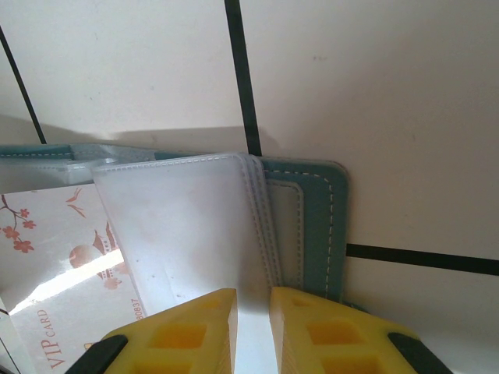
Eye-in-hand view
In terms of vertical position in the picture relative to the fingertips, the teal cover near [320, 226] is further up.
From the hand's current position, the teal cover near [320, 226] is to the right.
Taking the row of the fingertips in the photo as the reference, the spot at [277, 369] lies below it.
